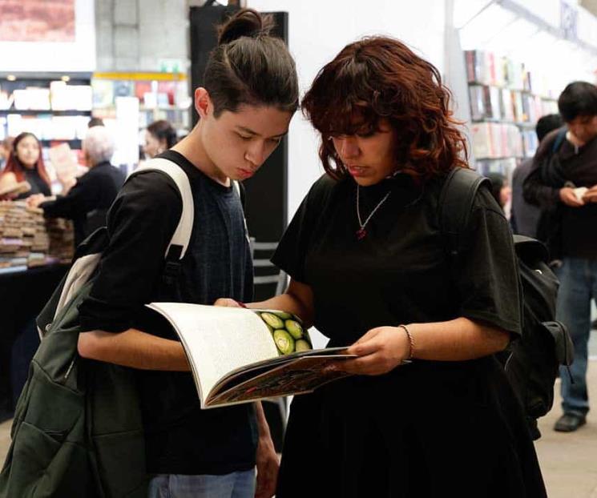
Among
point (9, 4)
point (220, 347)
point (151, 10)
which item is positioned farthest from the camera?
point (151, 10)

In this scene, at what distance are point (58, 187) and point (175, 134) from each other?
97.4 inches

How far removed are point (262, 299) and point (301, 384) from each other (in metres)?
2.58

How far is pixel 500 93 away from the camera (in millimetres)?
8469

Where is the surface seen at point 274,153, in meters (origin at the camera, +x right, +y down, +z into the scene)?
(-0.10, -0.39, 3.99)

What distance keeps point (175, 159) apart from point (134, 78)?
9.53 metres

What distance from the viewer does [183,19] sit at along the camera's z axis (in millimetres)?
11789

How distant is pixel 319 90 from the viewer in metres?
1.64

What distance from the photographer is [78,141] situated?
1052cm

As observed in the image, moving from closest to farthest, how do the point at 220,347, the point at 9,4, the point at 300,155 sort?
the point at 220,347
the point at 300,155
the point at 9,4

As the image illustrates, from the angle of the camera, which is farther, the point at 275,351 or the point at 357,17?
the point at 357,17

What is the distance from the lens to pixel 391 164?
5.41 feet

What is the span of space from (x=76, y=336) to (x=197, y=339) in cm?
28

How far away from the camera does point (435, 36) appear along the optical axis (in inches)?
235

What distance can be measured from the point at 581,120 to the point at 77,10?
658 centimetres

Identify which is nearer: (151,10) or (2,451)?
(2,451)

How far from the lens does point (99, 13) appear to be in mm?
10898

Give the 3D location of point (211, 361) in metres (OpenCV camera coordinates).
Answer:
(-0.13, 0.16, 1.44)

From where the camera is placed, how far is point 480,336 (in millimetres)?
1569

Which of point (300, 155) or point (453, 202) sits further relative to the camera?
point (300, 155)

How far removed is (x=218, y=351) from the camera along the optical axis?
4.81 ft

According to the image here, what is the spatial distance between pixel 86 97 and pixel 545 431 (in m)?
6.82

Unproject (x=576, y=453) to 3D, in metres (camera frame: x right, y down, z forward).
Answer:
(1.33, 0.98, 4.71)
